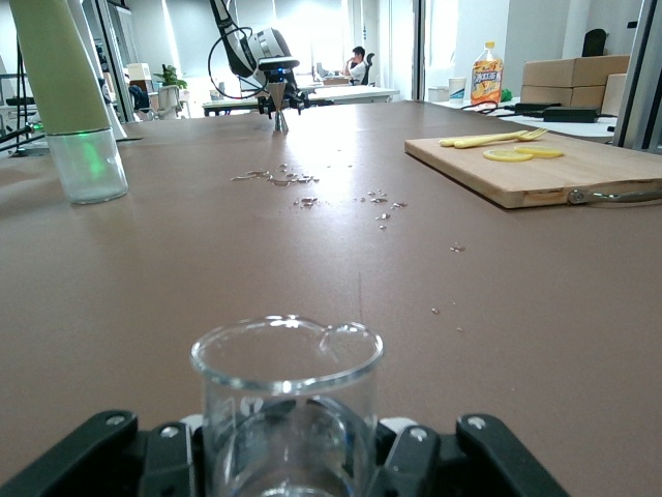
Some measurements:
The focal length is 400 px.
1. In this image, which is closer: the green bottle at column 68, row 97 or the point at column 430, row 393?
the point at column 430, row 393
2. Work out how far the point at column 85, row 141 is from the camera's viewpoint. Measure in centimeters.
46.4 centimeters
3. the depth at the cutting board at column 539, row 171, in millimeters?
429 millimeters
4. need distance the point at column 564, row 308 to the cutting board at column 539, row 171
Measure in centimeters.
25.7 centimeters
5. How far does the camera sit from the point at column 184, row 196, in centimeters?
49.5 centimeters
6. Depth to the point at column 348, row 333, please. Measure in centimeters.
21.2 centimeters
